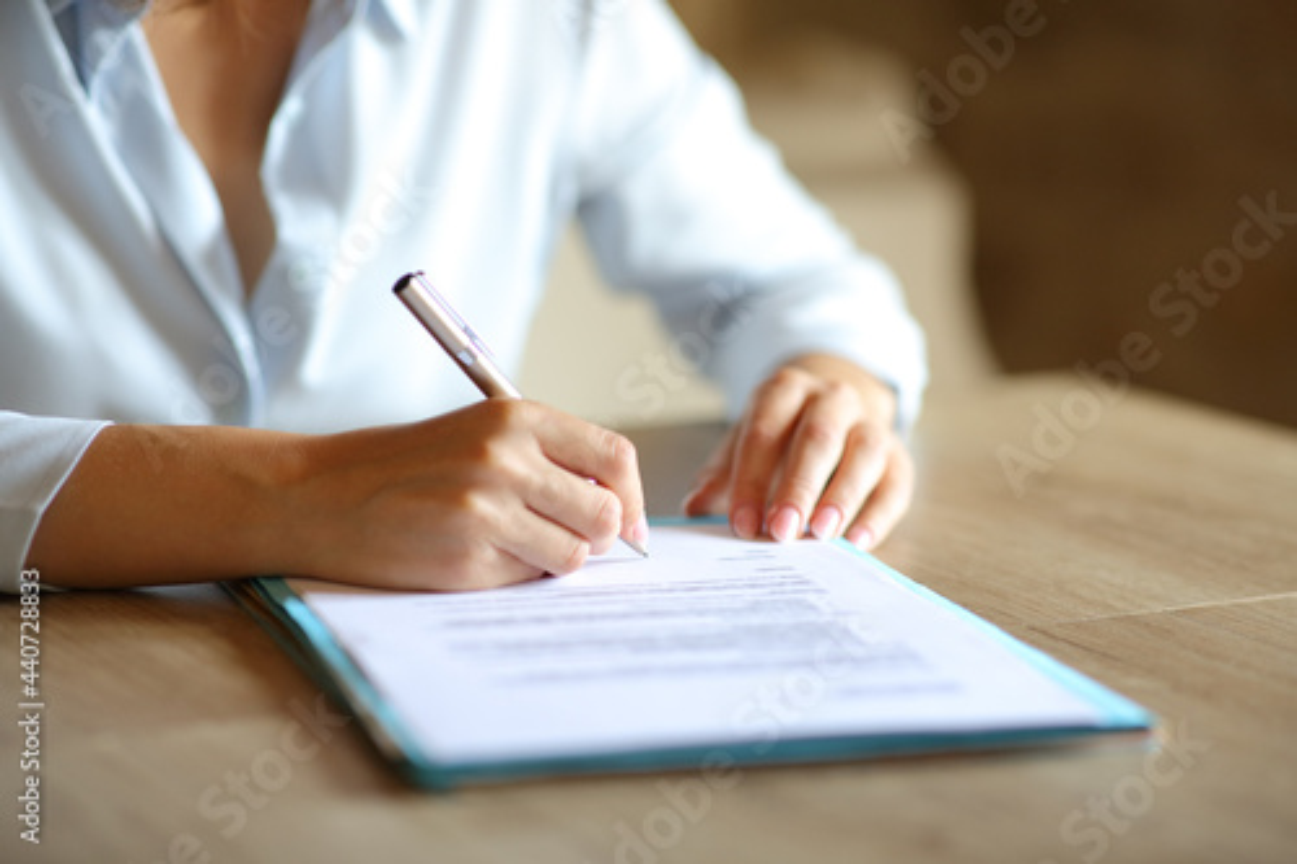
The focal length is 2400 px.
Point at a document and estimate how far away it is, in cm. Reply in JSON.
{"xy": [701, 665], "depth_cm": 71.9}
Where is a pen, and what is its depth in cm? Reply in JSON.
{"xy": [463, 346], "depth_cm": 83.3}
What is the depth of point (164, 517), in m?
0.799
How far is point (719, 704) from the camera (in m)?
0.692
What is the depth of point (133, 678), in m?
0.733
